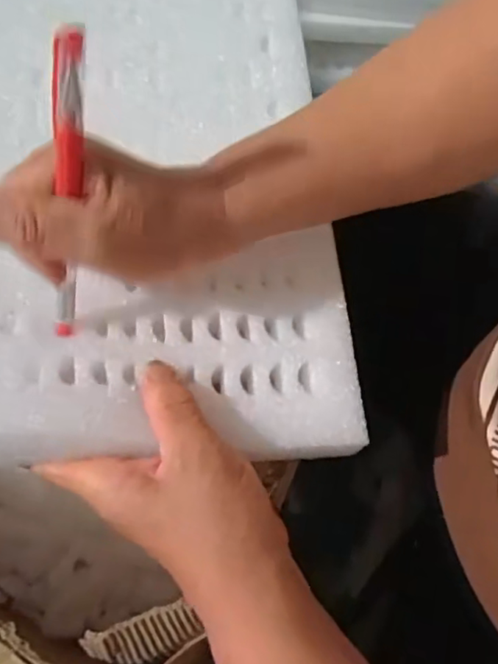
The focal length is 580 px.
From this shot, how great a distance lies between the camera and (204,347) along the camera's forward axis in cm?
30.5

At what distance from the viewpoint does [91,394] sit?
0.283m

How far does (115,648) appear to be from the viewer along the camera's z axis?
0.297 meters

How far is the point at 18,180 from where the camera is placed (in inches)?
9.64

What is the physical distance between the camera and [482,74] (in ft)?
0.872

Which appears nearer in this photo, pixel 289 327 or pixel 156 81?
pixel 289 327

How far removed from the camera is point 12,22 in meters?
0.387

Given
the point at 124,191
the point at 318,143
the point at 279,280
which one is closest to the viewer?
the point at 124,191

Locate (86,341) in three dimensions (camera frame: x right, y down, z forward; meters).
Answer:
(-0.083, 0.005, 0.299)

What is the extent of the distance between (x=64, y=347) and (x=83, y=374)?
0.018 m

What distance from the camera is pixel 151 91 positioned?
374 millimetres

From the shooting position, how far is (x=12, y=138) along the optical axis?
35.0cm

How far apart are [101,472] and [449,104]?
0.238 metres

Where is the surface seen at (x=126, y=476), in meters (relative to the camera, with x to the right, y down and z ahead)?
(-0.056, 0.066, 0.269)

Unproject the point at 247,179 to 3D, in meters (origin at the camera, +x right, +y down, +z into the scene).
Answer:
(-0.001, -0.070, 0.265)

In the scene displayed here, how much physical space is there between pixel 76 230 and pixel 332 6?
0.673m

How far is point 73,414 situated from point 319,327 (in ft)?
0.439

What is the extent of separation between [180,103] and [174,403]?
210mm

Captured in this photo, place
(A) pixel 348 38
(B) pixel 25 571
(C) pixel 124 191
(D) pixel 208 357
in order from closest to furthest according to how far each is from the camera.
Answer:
(C) pixel 124 191 < (D) pixel 208 357 < (B) pixel 25 571 < (A) pixel 348 38

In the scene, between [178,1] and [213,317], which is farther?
[178,1]

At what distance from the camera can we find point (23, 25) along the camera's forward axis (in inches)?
15.13

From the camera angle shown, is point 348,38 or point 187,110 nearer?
point 187,110

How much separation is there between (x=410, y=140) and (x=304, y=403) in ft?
0.457
